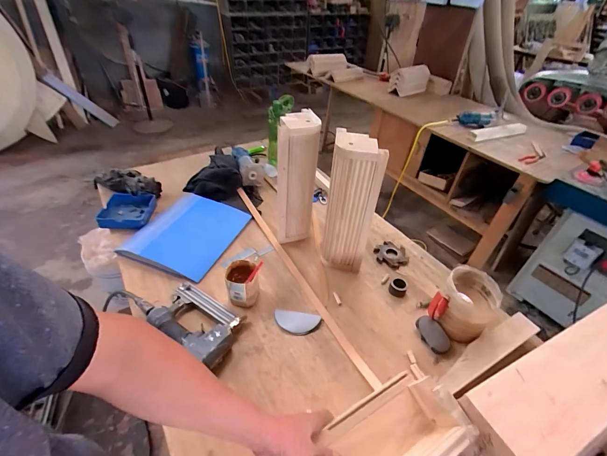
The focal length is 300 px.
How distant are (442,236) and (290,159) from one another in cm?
179.5

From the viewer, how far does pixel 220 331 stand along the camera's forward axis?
0.654 meters

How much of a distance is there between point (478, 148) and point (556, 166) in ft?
1.169

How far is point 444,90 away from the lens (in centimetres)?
241.4

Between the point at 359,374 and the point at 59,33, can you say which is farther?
the point at 59,33

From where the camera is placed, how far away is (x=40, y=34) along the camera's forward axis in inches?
79.55

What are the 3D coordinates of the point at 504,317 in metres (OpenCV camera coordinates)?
(0.494, 0.219, 0.749)

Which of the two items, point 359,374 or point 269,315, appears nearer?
point 359,374

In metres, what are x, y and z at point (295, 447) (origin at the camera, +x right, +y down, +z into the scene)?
(-0.011, 0.310, 0.429)

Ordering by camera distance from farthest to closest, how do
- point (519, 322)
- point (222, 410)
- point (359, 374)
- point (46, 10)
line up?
point (46, 10) > point (519, 322) > point (359, 374) > point (222, 410)

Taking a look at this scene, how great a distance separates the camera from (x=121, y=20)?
1.997m

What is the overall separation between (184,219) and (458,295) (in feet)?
2.649

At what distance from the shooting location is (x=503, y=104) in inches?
70.58

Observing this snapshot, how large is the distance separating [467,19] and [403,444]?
2754mm

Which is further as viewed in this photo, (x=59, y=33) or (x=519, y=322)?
(x=59, y=33)

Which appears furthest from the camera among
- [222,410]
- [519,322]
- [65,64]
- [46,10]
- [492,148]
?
[65,64]

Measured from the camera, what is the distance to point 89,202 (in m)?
2.134

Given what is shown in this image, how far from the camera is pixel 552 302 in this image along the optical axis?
1.586m

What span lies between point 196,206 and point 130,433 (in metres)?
0.972

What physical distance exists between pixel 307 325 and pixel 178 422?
0.388 metres

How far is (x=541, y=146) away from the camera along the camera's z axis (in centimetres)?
162.2

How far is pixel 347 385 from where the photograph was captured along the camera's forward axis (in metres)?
0.636

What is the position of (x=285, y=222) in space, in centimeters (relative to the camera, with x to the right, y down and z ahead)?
(-5.5, -1.6, 91.2)
